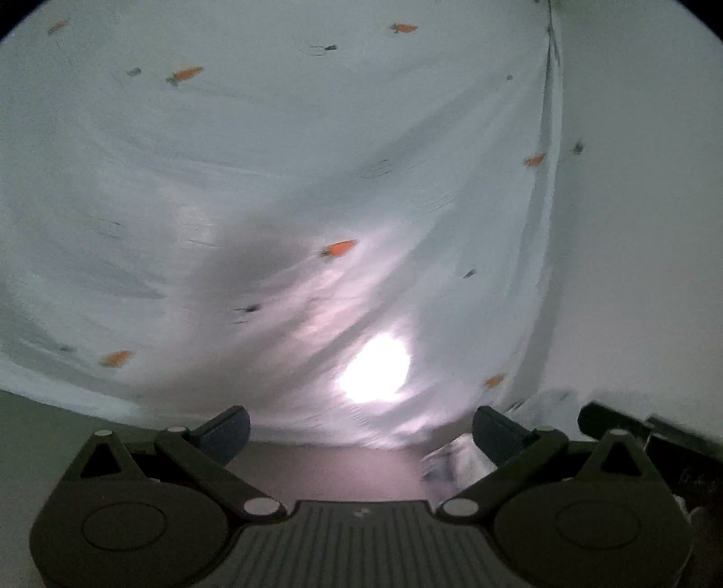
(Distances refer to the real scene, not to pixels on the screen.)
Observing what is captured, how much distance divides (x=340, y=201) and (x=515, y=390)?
58.2 centimetres

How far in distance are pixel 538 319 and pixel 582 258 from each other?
0.187 metres

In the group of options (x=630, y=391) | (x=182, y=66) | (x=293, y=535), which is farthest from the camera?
(x=630, y=391)

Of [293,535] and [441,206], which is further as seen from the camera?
[441,206]

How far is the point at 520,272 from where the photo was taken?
72.3 cm

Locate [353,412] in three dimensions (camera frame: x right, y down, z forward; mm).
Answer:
(-26, 196, 704)

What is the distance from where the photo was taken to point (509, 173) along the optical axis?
660 millimetres

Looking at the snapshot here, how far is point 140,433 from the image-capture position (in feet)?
1.672

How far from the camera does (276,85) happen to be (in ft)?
1.595

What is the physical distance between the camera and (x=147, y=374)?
53.7 centimetres

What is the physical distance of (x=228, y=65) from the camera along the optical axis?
445 mm

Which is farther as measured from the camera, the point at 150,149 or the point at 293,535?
the point at 150,149

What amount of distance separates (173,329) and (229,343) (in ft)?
0.365

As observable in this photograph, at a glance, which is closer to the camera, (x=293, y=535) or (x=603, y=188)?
(x=293, y=535)

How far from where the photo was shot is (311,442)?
67.9 cm

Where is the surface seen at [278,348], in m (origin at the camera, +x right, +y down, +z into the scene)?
(-0.160, 0.050, 0.604)

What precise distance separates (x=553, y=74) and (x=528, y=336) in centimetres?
73.4

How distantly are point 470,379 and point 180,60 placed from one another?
907mm

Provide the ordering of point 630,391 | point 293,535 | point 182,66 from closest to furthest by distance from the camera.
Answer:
point 293,535, point 182,66, point 630,391

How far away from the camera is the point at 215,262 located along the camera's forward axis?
0.537 meters

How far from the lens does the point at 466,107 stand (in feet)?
1.953

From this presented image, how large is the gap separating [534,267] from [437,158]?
34.9 centimetres

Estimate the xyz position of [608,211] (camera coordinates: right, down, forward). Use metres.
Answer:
(0.547, -0.246, 0.575)
